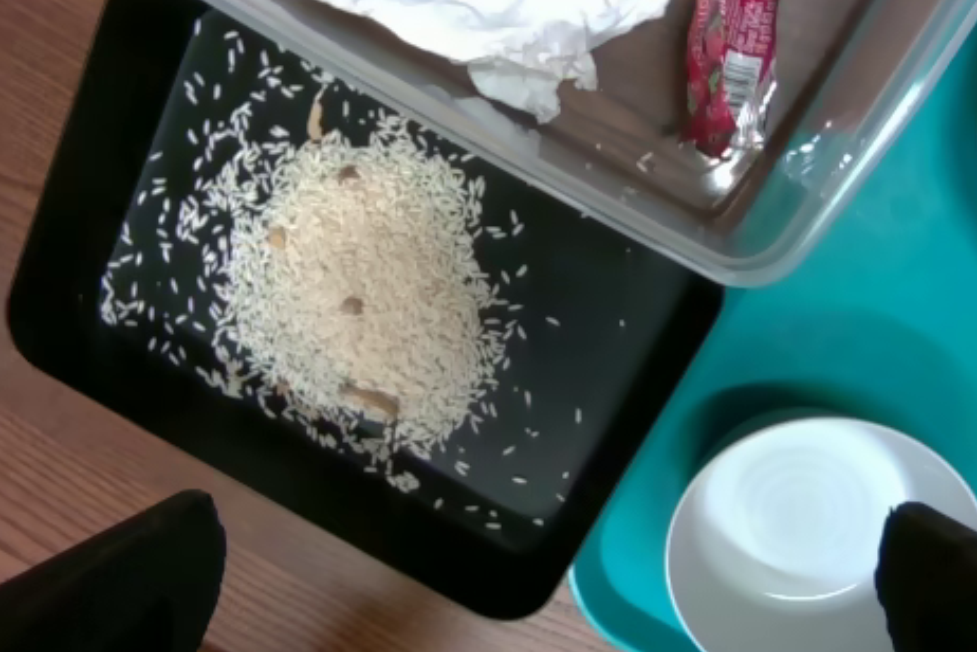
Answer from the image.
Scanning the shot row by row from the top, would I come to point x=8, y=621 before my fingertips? No.
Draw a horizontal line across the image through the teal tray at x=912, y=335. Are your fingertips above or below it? In the image, the fingertips are below the teal tray at x=912, y=335.
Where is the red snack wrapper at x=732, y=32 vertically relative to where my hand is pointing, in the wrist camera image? In the wrist view, the vertical jog that puts the tool tip in line with the red snack wrapper at x=732, y=32 is 0.045 m up.
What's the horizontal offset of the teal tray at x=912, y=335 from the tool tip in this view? For the fingers to line up with the teal tray at x=912, y=335, the hand should shift 0.150 m right.
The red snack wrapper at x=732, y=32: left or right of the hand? Aligning the TCP with the red snack wrapper at x=732, y=32 requires a shift to the right.
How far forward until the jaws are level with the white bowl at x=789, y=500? The gripper's remaining advance to be level with the white bowl at x=789, y=500 is 0.160 m.
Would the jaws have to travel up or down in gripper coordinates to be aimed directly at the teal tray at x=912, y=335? In the gripper's own frame, pointing straight at the teal tray at x=912, y=335 requires the gripper to move down.
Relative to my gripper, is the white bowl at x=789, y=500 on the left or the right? The white bowl at x=789, y=500 is positioned to the gripper's right.
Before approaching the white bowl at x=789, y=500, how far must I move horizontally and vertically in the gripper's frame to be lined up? The sideways and vertical offset from the gripper's axis to the white bowl at x=789, y=500 is 0.103 m right and 0.149 m down.
